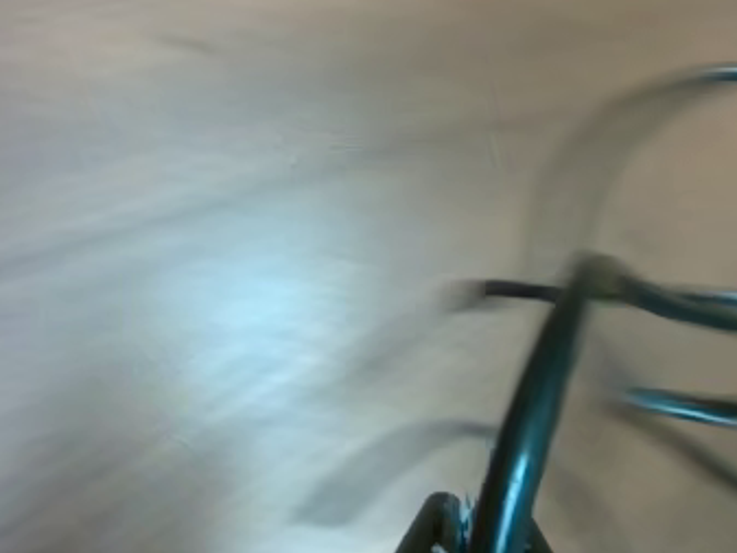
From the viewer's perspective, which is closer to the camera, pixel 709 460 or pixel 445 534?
pixel 445 534

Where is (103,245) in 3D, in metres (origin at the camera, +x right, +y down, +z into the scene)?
(-0.134, -0.016, 0.394)

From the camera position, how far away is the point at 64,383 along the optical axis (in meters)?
0.38

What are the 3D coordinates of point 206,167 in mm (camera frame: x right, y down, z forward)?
(-87, -61, 415)

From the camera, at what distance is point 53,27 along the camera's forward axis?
16.16 inches

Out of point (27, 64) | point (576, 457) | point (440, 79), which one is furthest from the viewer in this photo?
point (440, 79)

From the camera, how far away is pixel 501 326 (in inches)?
17.31

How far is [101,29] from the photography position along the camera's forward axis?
416 mm

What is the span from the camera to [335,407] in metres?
0.41

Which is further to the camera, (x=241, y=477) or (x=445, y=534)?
(x=241, y=477)

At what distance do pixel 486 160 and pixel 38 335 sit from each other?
0.892ft

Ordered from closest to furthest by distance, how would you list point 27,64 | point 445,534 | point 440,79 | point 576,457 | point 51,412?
point 445,534 → point 51,412 → point 27,64 → point 576,457 → point 440,79

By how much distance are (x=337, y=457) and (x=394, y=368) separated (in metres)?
0.06

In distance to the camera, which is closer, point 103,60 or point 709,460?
point 103,60

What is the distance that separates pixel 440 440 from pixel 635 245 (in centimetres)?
19.6

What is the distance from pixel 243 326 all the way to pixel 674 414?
28.8cm

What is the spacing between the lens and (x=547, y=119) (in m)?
0.48

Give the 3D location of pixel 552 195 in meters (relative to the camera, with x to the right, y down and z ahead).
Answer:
(0.124, -0.055, 0.468)

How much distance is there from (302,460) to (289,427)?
0.02 m

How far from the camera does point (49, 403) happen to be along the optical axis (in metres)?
0.37

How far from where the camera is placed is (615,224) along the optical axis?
0.48 m

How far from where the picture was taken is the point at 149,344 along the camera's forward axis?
1.279ft

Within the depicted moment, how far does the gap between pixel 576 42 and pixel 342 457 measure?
13.00 inches
